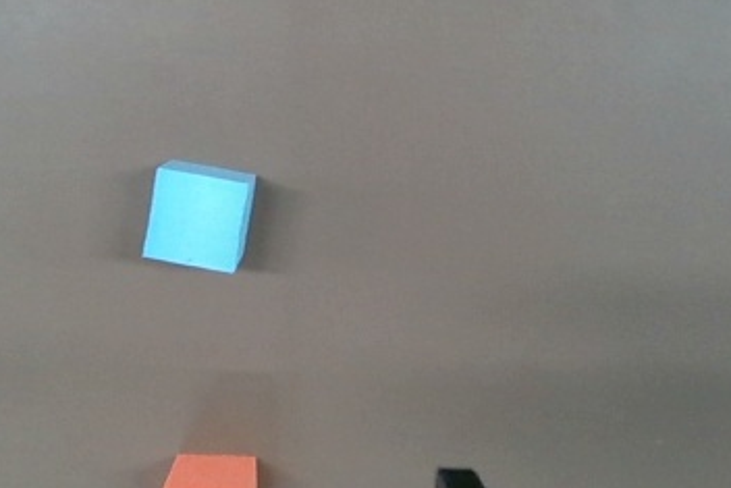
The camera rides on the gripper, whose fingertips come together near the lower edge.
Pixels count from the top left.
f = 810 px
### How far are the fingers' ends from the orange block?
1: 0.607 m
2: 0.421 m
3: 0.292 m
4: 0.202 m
2

